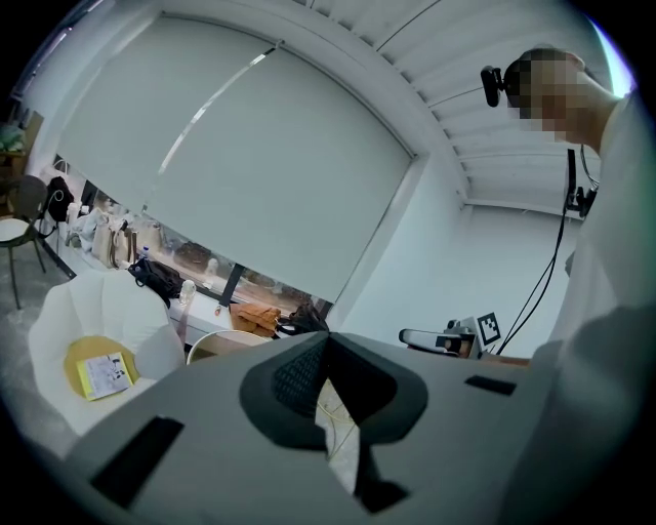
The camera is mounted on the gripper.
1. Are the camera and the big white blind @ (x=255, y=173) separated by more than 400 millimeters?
Yes.
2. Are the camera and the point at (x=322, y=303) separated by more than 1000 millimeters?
Yes.
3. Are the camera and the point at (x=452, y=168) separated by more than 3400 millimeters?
No.
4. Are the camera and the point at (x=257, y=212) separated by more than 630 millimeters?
Yes.
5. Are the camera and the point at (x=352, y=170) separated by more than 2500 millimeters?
No.
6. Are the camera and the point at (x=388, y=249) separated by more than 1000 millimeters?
Yes.
